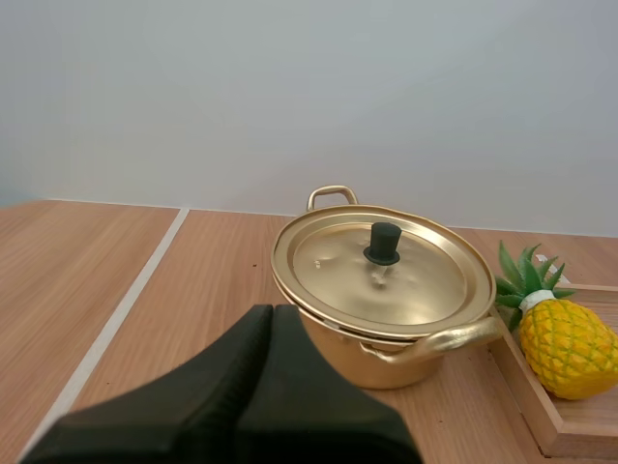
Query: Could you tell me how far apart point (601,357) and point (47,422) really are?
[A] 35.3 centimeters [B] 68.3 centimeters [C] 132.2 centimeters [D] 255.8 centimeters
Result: [A] 35.3 centimeters
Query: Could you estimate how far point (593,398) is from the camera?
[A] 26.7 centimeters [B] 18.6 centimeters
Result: [A] 26.7 centimeters
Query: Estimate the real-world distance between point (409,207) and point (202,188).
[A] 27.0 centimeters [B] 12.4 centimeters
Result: [A] 27.0 centimeters
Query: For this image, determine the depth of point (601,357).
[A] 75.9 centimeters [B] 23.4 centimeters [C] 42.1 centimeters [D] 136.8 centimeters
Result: [B] 23.4 centimeters
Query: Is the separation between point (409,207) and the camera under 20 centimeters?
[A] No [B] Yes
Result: [A] No
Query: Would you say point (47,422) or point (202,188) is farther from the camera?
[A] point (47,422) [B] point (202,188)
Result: [B] point (202,188)
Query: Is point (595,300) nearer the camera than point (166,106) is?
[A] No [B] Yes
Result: [B] Yes
